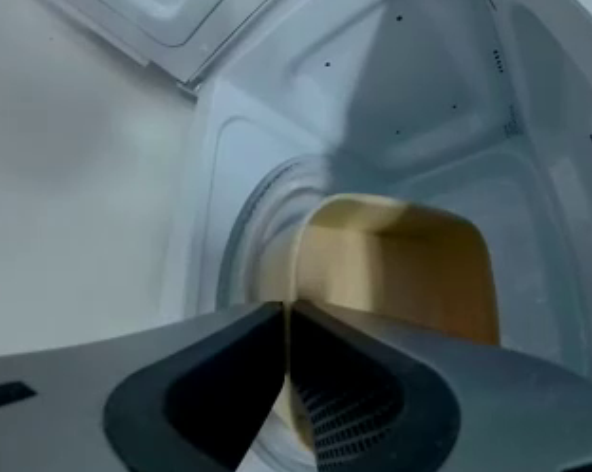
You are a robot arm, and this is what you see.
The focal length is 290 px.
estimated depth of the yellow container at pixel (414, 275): 20 centimeters
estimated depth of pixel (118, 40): 15 centimeters
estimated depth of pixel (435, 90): 22 centimeters
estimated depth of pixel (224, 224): 17 centimeters
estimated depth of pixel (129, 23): 14 centimeters
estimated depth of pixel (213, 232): 16 centimeters
